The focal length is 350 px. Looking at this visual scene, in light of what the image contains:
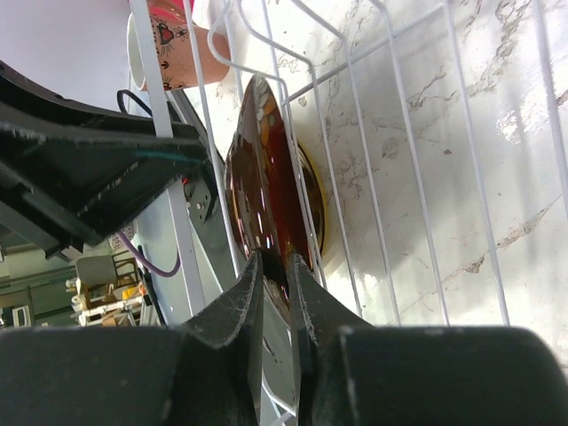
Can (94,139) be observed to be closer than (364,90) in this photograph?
Yes

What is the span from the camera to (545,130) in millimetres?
148

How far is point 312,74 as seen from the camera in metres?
0.26

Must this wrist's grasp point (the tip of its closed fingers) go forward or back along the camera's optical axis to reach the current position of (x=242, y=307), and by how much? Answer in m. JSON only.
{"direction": "back", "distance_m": 0.061}

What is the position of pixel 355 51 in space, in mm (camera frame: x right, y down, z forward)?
(47, -105, 224)

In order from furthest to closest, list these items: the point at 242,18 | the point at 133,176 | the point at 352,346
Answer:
the point at 242,18, the point at 133,176, the point at 352,346

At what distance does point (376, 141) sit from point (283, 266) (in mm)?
124

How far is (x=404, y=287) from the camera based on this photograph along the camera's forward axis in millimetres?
225

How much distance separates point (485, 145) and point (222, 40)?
0.934 feet

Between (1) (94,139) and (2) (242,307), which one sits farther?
(1) (94,139)

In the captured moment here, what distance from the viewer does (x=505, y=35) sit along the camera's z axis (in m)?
0.15

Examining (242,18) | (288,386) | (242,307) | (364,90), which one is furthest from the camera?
(288,386)

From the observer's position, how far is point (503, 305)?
0.574 ft

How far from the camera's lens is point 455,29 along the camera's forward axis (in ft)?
0.56

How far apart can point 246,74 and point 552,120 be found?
0.26m

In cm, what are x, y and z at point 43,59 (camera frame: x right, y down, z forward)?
(-41.3, -26.8, 59.5)

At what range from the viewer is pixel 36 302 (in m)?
3.90

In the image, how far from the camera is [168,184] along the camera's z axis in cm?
21.2

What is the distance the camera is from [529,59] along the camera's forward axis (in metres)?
0.15

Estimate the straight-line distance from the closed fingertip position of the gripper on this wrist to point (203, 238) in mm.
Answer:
359

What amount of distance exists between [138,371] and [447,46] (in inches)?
7.89

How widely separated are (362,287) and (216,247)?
0.818 ft

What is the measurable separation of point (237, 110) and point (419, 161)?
0.726ft

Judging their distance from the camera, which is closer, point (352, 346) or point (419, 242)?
point (352, 346)

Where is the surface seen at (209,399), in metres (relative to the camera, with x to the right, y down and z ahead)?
(-0.011, 0.028, 0.051)

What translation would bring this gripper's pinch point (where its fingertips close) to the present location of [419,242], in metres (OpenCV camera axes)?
(0.085, -0.003, 0.061)

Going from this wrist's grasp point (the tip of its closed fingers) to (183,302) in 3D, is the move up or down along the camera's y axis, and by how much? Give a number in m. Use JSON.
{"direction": "down", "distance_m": 0.142}
